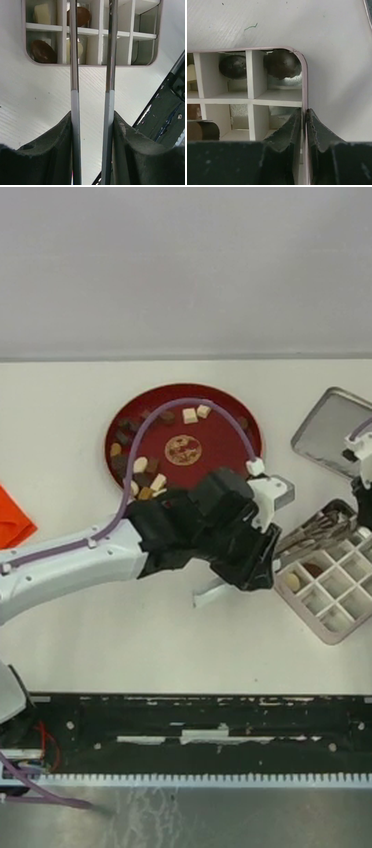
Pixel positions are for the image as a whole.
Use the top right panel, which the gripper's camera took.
the surface at (215, 116) to the box at pixel (258, 103) depth separation - 0.028 m
greater camera distance (the surface at (321, 119), the surface at (364, 165)) - the surface at (321, 119)
the surface at (353, 41) distance from viewpoint - 0.184 m
the surface at (339, 7) distance from viewpoint - 0.180 m
the surface at (236, 132) to the box at pixel (258, 103) dist - 0.067 m
depth at the surface at (363, 101) - 0.194 m
depth to the surface at (236, 132) - 0.202 m
the surface at (353, 41) to the surface at (364, 165) dist - 0.185 m
